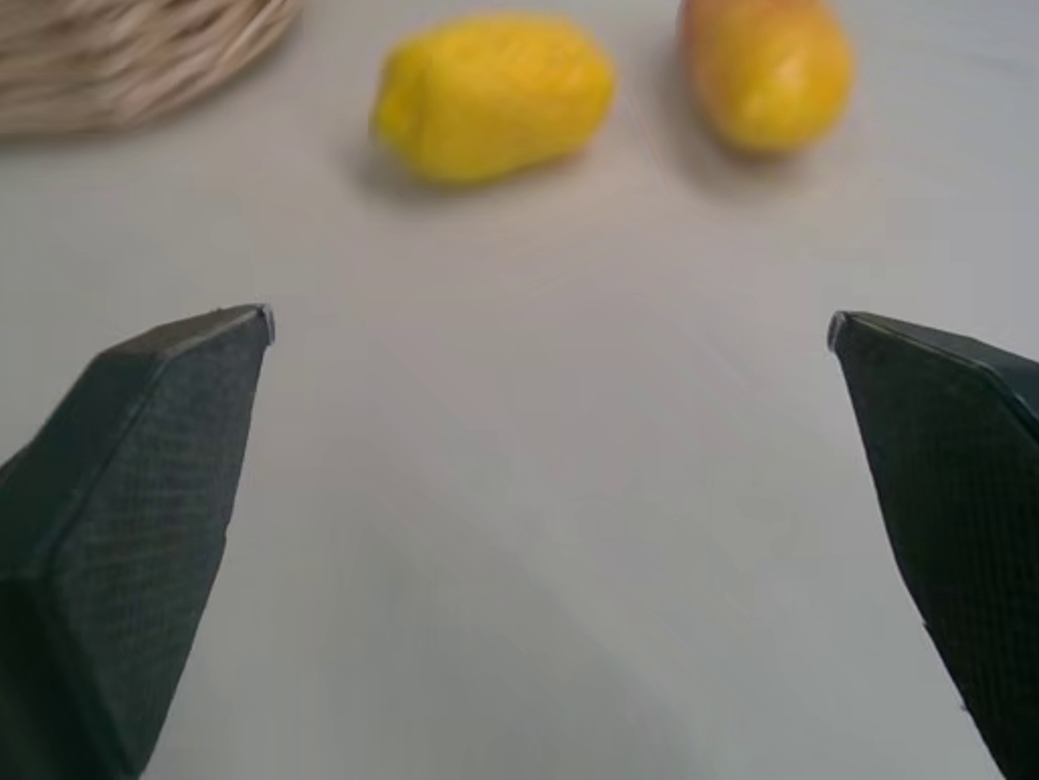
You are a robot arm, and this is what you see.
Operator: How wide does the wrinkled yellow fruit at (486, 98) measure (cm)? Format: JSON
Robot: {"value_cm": 4.5}
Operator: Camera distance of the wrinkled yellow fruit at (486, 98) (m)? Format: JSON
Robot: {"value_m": 0.227}
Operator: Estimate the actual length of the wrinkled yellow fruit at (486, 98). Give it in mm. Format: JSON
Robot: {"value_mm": 76}
